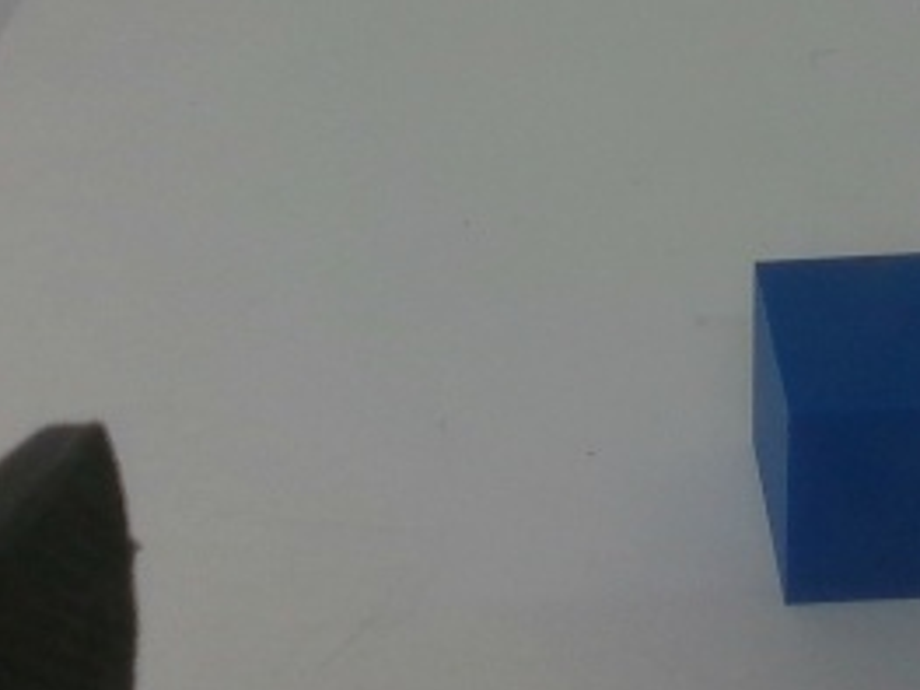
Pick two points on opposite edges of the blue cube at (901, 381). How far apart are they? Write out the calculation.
Actual span ≈ 6.8 cm
Edge pixels: (895, 256), (913, 596)
Span in pixels = √((913 - 895)² + (596 - 256)²) = 340 px
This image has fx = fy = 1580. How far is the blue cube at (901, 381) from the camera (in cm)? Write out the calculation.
Depth = focal length · actual span / span in pixels = 1580 · 6.8 / 340 = 31.6 cm
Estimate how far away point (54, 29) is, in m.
0.58
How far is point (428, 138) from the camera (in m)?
0.50
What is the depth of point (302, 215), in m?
0.46
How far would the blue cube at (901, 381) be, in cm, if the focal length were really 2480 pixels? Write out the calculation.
Depth = focal length · actual span / span in pixels = 2480 · 6.8 / 340 = 49.6 cm
